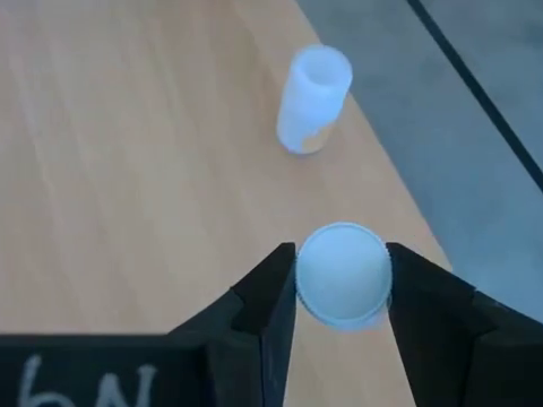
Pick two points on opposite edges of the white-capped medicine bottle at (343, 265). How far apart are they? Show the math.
Actual span: about 2.8 cm
Edge pixels: (343, 222), (343, 329)
Apparent span = 329 - 222 = 107 px
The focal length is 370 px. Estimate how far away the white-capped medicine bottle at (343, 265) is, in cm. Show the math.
Depth = focal length * actual span / apparent span = 370 * 2.8 / 107 = 9.7 cm
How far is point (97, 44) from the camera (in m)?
0.233
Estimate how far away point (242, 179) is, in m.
0.217
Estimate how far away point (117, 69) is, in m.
0.229
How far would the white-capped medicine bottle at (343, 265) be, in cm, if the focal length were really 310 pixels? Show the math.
Depth = focal length * actual span / apparent span = 310 * 2.8 / 107 = 8.1 cm
